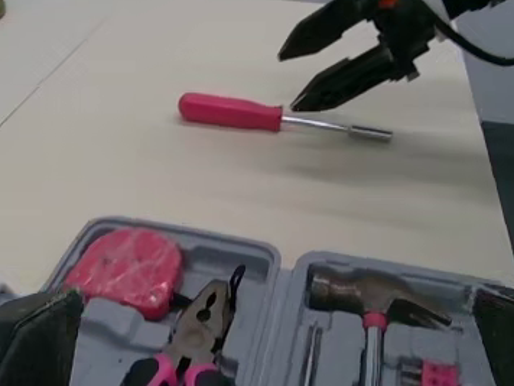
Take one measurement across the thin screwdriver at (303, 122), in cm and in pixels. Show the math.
Actual span ≈ 16.9 cm
Edge pixels: (178, 105), (391, 134)
Apparent span = √((391 − 178)² + (134 − 105)²) = 215 px
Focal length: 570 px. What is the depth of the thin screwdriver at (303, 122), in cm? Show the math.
Depth = focal length × actual span / apparent span = 570 × 16.9 / 215 = 44.8 cm
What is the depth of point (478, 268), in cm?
34.5
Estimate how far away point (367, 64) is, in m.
0.388
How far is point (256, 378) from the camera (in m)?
0.261
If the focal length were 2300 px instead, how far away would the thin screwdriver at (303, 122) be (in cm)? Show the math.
Depth = focal length × actual span / apparent span = 2300 × 16.9 / 215 = 180.8 cm
